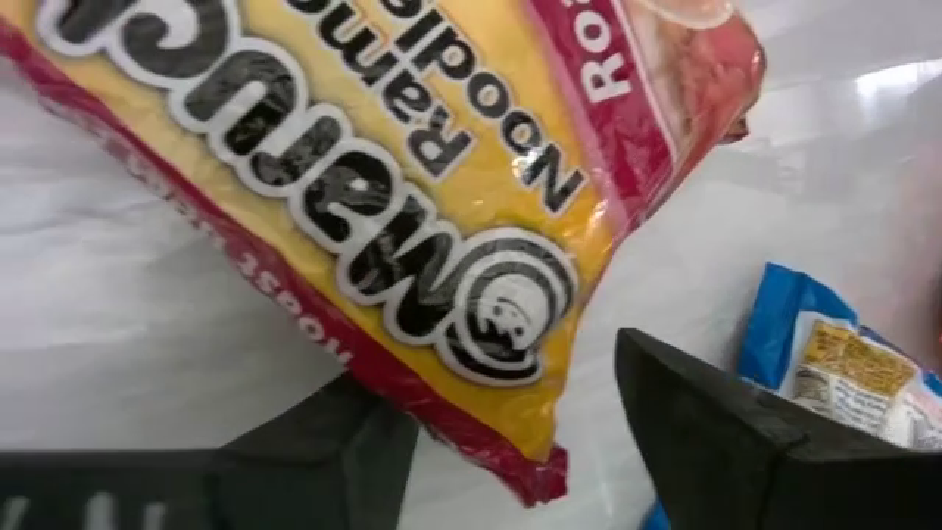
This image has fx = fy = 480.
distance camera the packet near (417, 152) 60 mm
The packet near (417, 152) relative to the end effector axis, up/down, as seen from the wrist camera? Up: 49 mm
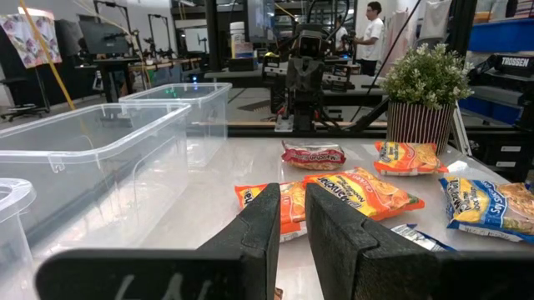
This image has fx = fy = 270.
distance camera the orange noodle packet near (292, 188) 404 mm
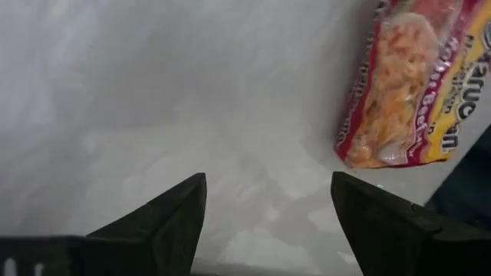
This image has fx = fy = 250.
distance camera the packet 144 mm
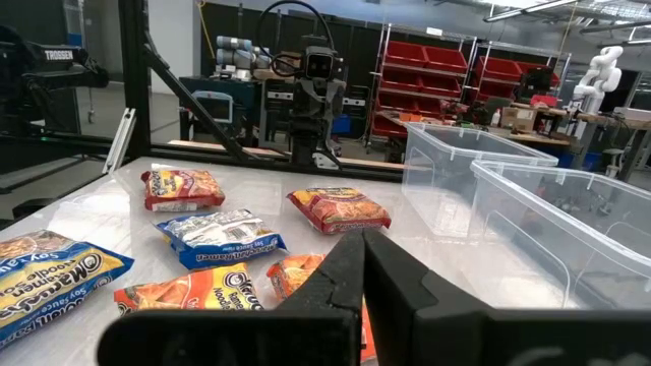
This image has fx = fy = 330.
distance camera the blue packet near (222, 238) 385 mm
